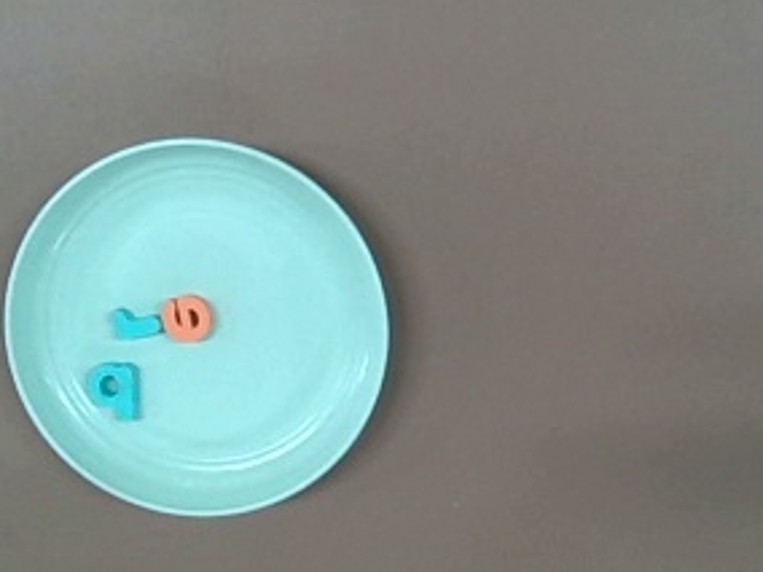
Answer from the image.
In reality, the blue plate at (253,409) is 198 mm wide.
